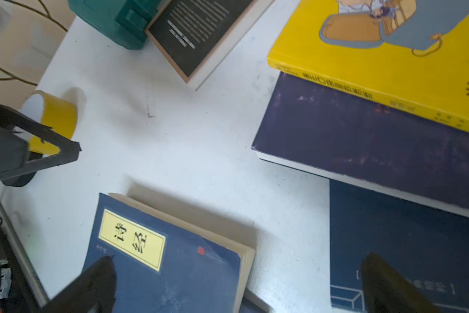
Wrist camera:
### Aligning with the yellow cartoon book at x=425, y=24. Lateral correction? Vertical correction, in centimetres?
14.3 cm right and 7.3 cm up

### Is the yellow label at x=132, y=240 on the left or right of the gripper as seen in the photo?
Left

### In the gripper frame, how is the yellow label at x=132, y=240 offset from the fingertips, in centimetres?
10.4 cm left, 11.6 cm down and 11.3 cm forward

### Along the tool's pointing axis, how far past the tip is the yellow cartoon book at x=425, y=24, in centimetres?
13.6 cm

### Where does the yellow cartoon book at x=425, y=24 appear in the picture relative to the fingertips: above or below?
Above

